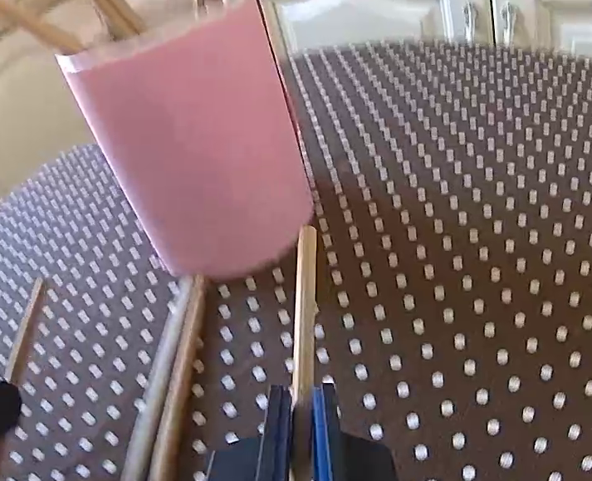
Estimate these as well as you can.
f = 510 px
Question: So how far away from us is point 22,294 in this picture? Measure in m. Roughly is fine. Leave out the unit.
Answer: 0.26

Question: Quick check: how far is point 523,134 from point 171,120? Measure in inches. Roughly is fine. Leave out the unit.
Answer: 7

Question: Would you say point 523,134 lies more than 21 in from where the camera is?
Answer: no

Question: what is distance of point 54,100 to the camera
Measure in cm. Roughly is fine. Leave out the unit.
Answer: 95

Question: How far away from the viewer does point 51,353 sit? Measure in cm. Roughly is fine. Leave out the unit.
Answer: 22

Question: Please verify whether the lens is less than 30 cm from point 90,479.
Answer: yes

